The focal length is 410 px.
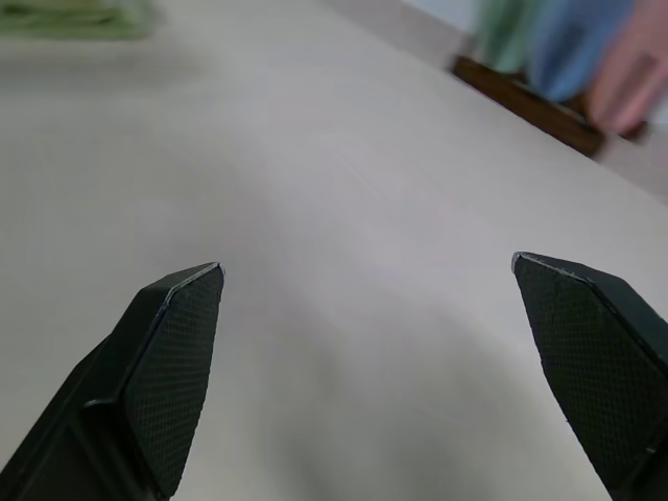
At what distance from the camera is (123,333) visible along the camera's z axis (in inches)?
2.55

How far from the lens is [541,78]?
441 millimetres

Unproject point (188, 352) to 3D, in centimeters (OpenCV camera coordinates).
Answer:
(-2.7, 1.9, 7.8)

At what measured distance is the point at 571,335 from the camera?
0.078 metres

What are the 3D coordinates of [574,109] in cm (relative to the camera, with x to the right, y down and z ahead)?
(25.8, -14.8, 42.9)

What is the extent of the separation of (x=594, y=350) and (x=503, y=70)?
482 millimetres

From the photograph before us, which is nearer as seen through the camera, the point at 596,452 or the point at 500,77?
the point at 596,452

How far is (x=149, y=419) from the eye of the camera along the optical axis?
0.063m

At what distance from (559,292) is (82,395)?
8.6 cm

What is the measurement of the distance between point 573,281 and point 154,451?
80 millimetres

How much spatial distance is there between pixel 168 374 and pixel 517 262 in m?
0.084

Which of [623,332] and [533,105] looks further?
[533,105]

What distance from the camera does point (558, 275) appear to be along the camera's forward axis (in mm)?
83

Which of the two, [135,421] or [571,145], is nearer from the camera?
[135,421]

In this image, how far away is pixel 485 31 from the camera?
0.468 metres

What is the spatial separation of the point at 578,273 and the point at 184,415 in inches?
3.11

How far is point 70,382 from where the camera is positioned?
58mm

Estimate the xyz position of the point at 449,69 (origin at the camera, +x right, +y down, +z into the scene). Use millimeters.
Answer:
(150, -226, 513)

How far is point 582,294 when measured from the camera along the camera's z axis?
7.5 centimetres

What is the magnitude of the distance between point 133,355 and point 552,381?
0.081m

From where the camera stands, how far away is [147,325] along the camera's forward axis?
0.066 meters
